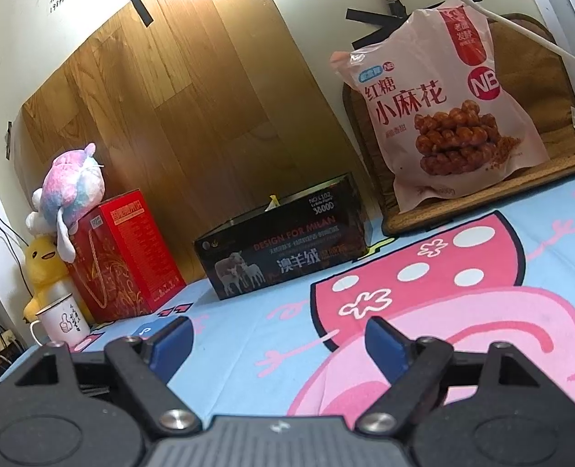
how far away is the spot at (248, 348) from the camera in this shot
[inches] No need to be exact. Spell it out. eleven inches
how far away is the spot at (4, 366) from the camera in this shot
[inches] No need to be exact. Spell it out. twenty-three inches
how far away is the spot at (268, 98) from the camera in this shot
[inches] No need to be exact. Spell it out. nineteen inches
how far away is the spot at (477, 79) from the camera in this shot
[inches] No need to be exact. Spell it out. thirteen inches
